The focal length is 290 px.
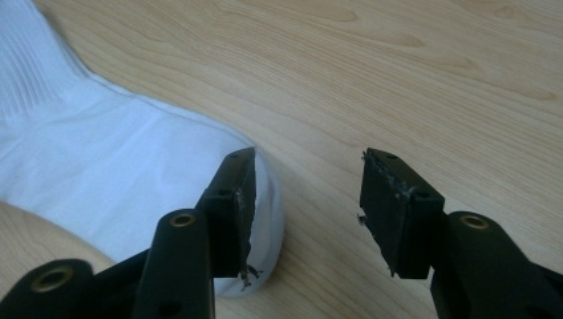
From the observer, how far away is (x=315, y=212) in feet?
0.500

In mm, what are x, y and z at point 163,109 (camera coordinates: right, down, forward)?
(-73, -31, 180)

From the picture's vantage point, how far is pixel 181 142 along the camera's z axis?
166mm

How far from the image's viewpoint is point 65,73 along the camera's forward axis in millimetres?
194

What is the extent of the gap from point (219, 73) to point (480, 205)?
0.566 feet

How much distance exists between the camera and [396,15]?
0.210m

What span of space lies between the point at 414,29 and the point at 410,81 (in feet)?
0.155

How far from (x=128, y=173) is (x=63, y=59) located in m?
0.109

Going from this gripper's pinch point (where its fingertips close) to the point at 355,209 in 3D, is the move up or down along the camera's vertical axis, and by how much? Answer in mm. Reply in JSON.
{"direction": "down", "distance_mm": 20}

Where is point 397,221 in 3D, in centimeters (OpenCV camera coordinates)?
(3.1, 1.6, 7.6)

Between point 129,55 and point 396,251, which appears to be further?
point 129,55

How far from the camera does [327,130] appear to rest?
0.565 feet

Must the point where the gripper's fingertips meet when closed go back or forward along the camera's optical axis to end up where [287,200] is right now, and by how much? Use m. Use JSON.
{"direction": "forward", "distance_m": 0.043}

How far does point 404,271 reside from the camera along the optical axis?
0.249 feet

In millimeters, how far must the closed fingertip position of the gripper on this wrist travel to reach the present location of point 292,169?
51

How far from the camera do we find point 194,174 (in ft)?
0.508

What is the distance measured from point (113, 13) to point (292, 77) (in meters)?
0.154

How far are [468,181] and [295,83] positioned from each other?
116 mm

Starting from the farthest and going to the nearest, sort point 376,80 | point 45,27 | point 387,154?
point 45,27
point 376,80
point 387,154

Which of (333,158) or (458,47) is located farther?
(458,47)

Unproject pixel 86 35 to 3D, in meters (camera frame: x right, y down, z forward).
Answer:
(-0.145, -0.093, 0.215)

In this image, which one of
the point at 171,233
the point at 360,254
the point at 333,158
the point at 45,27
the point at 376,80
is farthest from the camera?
the point at 45,27

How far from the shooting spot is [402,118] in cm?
17.4

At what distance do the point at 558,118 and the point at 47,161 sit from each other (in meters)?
0.301

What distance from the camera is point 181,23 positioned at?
216 millimetres

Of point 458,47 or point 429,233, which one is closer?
point 429,233

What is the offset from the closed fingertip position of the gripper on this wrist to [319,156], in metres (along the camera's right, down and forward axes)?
(0.013, -0.008, 0.053)
